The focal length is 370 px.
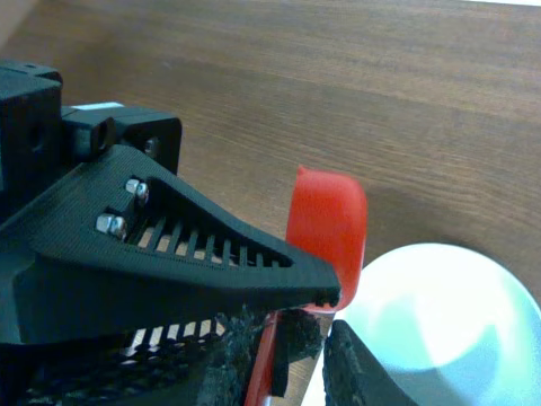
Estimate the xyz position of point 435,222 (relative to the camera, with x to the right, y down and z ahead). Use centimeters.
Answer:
(15.0, 1.8, 32.4)

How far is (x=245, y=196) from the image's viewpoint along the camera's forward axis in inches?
15.84

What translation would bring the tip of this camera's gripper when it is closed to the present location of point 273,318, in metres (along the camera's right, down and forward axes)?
(-0.005, -0.001, 0.011)

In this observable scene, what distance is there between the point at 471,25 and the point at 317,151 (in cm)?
22.7

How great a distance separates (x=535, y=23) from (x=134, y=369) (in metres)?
0.481

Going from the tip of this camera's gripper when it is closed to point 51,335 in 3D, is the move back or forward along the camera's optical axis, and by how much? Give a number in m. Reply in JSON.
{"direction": "back", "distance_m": 0.024}

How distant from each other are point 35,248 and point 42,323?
0.014m

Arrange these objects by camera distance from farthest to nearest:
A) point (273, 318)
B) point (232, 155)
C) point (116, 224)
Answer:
point (232, 155) > point (273, 318) > point (116, 224)

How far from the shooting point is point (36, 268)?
6.5 centimetres

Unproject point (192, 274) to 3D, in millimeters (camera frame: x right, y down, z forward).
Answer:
(-17, 16, 82)

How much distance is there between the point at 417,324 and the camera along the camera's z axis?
0.259m

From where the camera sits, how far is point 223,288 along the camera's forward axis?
0.085 meters

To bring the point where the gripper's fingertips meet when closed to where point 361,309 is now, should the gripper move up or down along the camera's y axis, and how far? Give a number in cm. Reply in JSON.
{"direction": "down", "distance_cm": 4.5}

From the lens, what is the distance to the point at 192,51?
20.83 inches

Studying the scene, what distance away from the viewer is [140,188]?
0.101 metres

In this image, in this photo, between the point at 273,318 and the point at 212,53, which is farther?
the point at 212,53

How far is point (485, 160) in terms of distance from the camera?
13.04 inches

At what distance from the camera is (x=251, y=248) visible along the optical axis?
0.359 feet

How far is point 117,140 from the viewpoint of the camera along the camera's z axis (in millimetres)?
124

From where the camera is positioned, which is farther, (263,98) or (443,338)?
(263,98)

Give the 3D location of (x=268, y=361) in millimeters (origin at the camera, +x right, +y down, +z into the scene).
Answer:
(0, 43, 99)

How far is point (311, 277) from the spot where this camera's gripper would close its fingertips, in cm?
1.7

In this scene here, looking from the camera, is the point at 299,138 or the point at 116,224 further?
the point at 299,138

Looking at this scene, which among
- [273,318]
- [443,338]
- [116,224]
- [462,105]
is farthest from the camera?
[462,105]

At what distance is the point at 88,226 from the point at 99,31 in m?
0.668

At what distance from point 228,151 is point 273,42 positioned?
169mm

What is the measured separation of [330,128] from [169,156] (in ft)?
0.887
